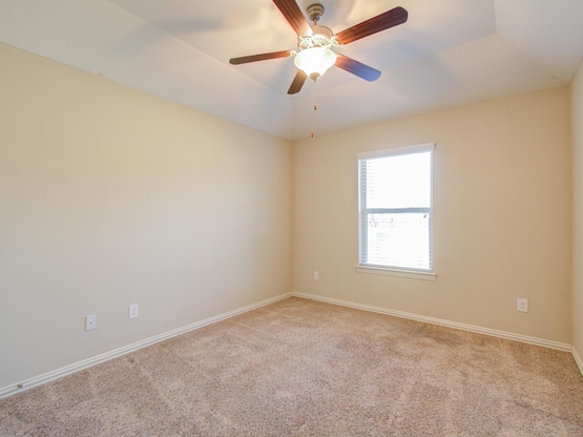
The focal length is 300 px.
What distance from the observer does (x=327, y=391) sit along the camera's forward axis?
1.98 meters

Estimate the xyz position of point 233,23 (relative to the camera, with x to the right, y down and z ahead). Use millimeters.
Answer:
(-432, -1438, 2184)

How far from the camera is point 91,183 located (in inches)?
89.0

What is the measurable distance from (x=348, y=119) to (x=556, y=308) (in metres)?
2.70

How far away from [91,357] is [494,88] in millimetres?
4123

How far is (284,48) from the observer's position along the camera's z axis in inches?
100

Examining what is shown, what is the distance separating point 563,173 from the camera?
2.70m

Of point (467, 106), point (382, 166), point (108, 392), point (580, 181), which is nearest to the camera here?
point (108, 392)

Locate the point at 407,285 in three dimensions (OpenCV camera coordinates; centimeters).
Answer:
(130, 76, 348)

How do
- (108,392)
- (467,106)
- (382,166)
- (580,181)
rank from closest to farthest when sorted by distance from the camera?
(108,392)
(580,181)
(467,106)
(382,166)

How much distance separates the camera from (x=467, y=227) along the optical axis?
10.2 feet

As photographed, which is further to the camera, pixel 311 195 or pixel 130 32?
pixel 311 195

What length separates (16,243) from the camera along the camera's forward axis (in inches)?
74.2

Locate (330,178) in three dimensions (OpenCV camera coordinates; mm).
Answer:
(508, -542, 4042)

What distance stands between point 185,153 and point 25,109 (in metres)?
1.27

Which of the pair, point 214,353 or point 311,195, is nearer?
point 214,353

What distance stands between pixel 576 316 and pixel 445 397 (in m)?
1.46

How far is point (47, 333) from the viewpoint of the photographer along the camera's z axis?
6.63 feet

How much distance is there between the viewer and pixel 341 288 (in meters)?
3.95

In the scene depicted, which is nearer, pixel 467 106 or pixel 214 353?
pixel 214 353

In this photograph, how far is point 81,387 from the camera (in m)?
1.94

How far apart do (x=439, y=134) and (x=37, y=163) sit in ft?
11.8

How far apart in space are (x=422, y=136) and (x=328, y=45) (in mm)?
1933
